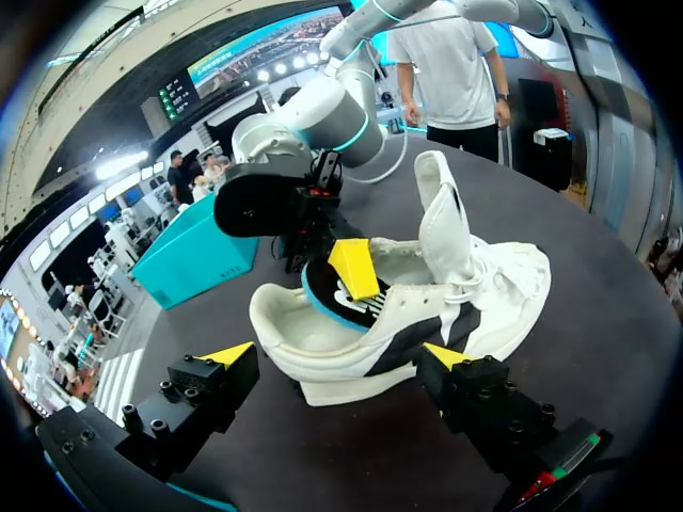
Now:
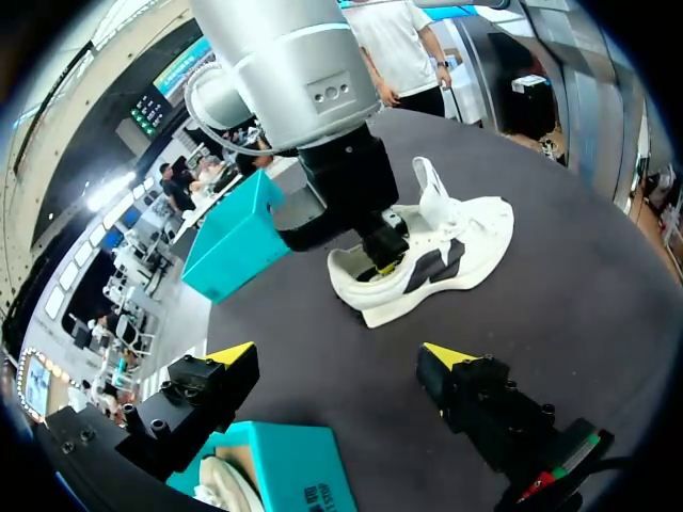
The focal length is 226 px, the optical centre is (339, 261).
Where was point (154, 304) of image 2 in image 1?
[133, 289]
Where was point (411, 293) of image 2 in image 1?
[378, 376]
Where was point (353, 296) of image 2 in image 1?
[287, 363]
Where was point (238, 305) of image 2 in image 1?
[182, 318]
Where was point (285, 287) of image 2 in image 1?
[231, 313]
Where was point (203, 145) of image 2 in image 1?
[217, 143]
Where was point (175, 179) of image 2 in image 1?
[182, 170]
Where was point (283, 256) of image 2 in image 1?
[240, 274]
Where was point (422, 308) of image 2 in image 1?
[393, 395]
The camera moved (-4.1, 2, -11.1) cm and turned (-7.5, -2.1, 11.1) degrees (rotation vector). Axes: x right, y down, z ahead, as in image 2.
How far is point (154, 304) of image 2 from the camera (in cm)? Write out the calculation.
Same point in image 1: (133, 289)
Lens distortion: too large to triangulate
Estimated depth ≈ 335.2 cm
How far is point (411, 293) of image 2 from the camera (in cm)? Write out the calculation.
Same point in image 1: (378, 376)
Lens distortion: too large to triangulate
Estimated depth ≈ 28.8 cm
